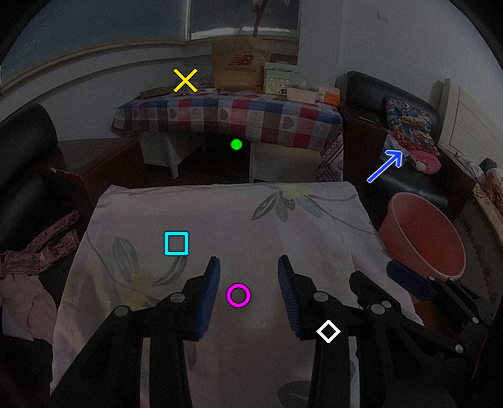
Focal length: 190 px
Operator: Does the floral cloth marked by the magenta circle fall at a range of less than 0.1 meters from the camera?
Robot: no
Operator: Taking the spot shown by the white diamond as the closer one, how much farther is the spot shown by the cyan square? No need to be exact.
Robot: 0.20 meters
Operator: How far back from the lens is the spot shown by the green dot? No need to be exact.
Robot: 1.51 meters
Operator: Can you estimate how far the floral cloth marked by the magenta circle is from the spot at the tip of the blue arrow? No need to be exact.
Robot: 0.99 meters
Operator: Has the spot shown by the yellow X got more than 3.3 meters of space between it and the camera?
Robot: no
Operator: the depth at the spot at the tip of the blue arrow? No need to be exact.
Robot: 0.71 meters
